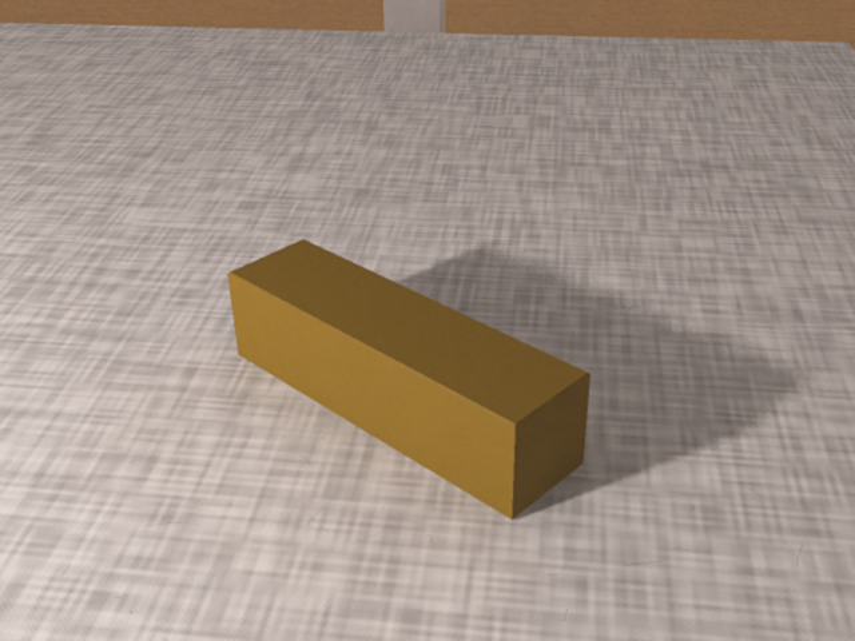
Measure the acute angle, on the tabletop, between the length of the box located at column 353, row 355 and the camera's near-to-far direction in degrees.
46
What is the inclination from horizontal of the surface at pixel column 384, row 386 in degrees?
90
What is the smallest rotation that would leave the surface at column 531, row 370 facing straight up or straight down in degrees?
0
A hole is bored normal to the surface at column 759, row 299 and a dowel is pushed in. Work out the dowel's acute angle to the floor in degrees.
90
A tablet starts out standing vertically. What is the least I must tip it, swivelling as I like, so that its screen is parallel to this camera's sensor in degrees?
32
